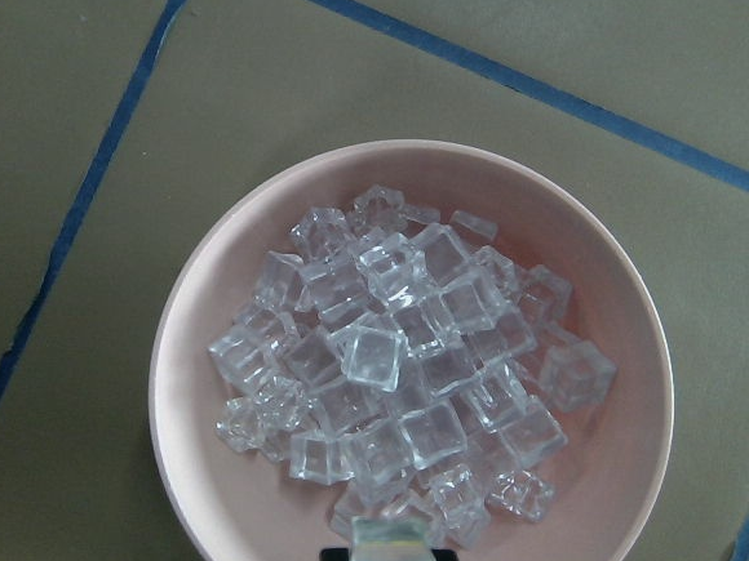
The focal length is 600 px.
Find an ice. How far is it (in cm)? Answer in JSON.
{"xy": [575, 379], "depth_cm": 25.8}
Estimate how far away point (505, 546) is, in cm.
27.1
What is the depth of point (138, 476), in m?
0.33
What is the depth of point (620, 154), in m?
0.33
